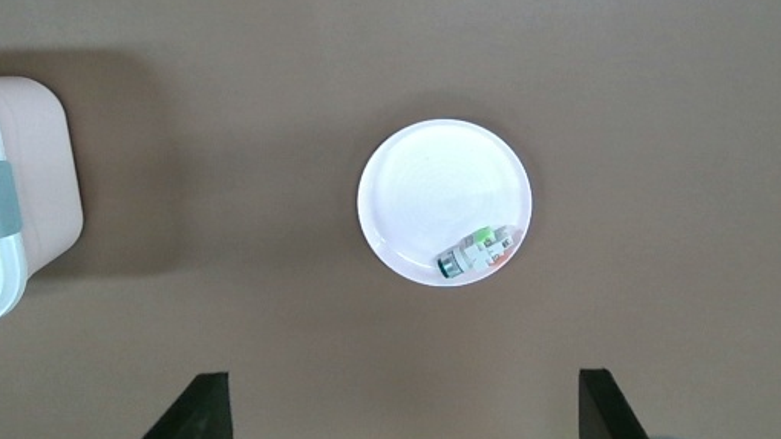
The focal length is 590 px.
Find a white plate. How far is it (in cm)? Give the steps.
Pixel: (443, 179)
Endpoints: (357, 202), (530, 202)
Apparent size = 530 - 357 = 173 px
Physical size ≈ 18.5 cm
Depth = focal length × physical size / apparent size = 590 × 18.5 / 173 = 63.1 cm
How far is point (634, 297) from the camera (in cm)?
66.5
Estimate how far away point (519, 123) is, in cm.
62.5
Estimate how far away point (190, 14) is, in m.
0.61
